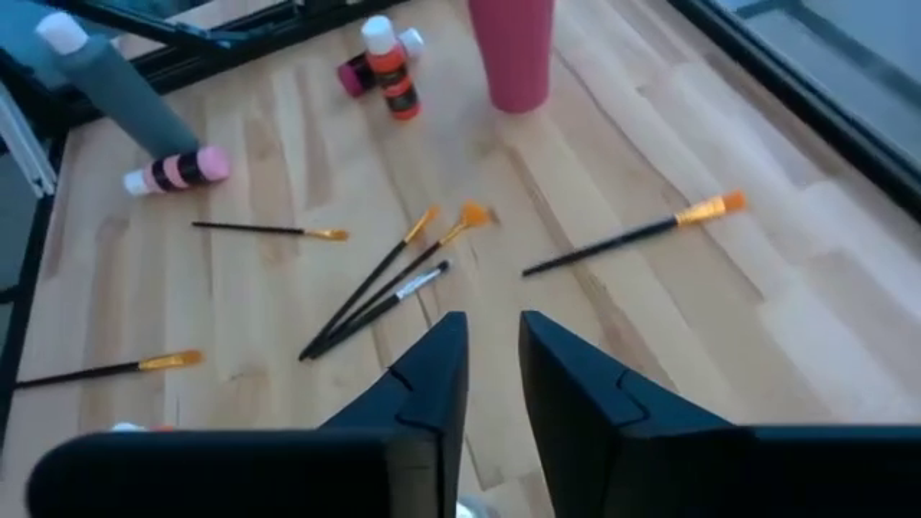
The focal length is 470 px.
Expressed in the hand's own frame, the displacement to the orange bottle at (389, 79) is 7.7 cm left, 5.6 cm up and 38.1 cm forward.
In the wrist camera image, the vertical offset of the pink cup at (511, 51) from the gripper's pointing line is 7.9 cm up.
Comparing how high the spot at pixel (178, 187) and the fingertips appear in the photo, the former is higher.
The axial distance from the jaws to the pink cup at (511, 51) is 34.6 cm.
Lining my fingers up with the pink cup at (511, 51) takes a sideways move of 3.5 cm right.
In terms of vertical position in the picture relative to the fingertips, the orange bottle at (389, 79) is further up.
